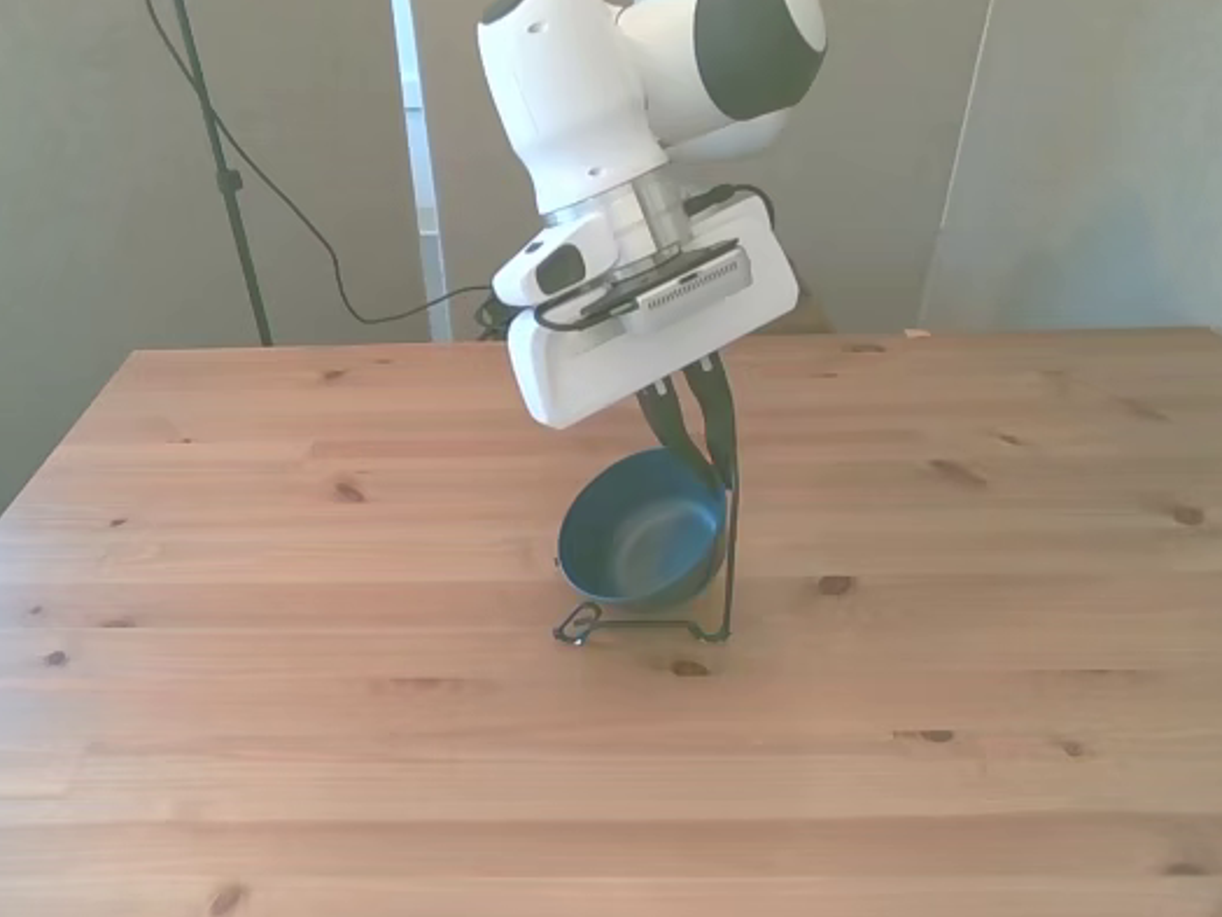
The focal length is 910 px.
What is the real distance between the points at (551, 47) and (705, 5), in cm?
9.9
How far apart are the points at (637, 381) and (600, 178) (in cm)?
13.1
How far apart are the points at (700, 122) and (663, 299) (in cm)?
11.6
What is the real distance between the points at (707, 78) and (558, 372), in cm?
20.0
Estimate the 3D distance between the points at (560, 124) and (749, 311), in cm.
17.8
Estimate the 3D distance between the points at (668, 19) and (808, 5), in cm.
8.2
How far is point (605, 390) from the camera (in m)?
0.58
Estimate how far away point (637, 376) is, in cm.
58.7
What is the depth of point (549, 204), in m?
0.56
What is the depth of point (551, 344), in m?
0.56
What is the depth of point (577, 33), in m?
0.52
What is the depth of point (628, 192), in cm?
54.2
